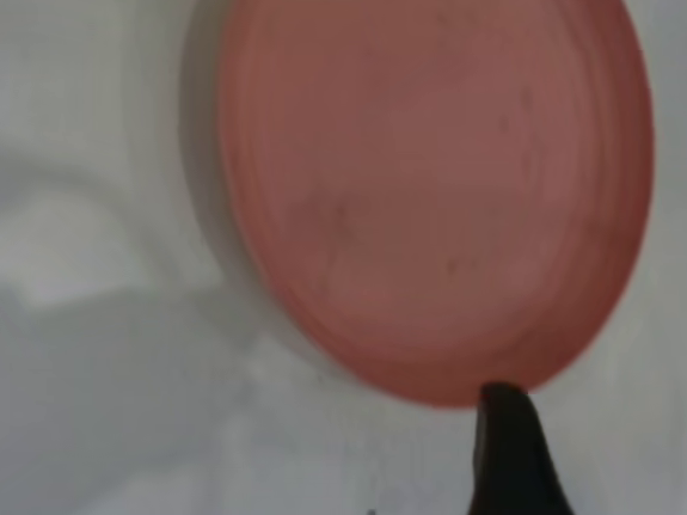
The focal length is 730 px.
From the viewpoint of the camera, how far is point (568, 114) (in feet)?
1.045

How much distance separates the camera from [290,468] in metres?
0.259

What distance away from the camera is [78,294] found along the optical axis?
0.224 m

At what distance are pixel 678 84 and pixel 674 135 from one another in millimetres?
26

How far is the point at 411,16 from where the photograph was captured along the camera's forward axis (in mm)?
278

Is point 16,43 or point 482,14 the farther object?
point 482,14

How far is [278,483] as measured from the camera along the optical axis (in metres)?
0.256

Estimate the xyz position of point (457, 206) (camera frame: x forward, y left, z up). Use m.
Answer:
(0.291, -0.045, 0.021)

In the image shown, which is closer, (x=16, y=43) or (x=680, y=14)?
(x=16, y=43)

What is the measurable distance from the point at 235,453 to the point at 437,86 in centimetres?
15.6

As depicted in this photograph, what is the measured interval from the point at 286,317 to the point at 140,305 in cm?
5.1

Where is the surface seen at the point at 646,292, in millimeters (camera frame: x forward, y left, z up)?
(354, -148, -17)

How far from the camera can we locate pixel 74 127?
0.223m

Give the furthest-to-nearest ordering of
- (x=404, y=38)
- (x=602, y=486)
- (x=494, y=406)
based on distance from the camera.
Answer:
(x=602, y=486) > (x=404, y=38) > (x=494, y=406)

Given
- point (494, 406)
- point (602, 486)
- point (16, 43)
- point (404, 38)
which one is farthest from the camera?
point (602, 486)

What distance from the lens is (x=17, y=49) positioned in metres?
0.215

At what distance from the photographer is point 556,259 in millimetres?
316

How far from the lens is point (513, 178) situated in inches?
12.02

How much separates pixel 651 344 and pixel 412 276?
150 millimetres

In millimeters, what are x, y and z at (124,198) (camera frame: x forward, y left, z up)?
(230, 68, 18)

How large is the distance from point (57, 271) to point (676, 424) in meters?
0.302

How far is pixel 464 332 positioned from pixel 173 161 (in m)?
0.132
